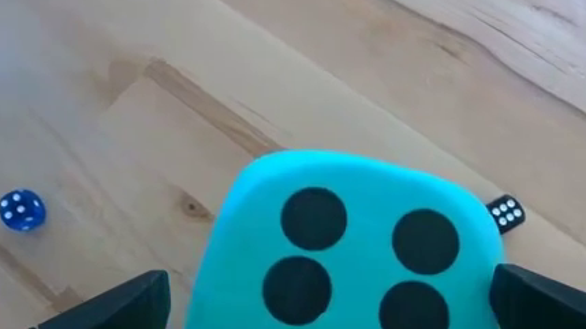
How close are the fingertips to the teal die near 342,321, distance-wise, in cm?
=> 0.7 centimetres
